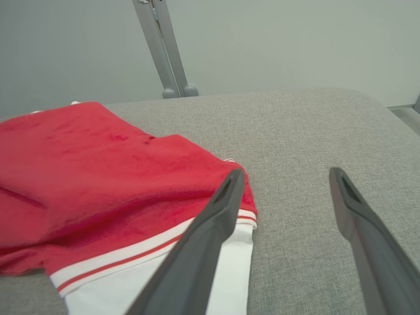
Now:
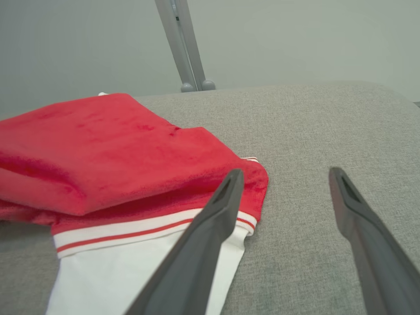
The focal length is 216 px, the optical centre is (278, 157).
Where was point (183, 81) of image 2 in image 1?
[165, 86]
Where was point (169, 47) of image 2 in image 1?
[150, 52]
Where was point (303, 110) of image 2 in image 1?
[280, 117]
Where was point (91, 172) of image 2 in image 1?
[60, 184]
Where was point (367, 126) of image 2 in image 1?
[341, 132]
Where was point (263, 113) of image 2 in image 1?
[240, 121]
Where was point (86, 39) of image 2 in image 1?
[63, 44]
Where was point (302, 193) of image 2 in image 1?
[274, 200]
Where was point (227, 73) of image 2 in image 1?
[210, 78]
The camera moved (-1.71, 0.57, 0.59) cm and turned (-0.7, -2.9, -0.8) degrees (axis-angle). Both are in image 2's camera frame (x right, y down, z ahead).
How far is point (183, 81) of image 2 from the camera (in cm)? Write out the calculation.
Same point in image 1: (165, 86)
Lens distortion: small
With the camera's turn undone = (165, 86) rotated by (0.7, 2.9, 0.8) degrees = (179, 83)
Parallax in x = 179 - 183 = -4 px, too small to triangulate
Estimated depth: about 64.2 cm
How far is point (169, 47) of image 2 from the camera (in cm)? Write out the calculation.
Same point in image 1: (150, 52)
Lens distortion: small
With the camera's turn undone = (150, 52) rotated by (0.7, 2.9, 0.8) degrees = (165, 50)
Parallax in x = 165 - 169 = -4 px, too small to triangulate
Estimated depth: about 57.4 cm
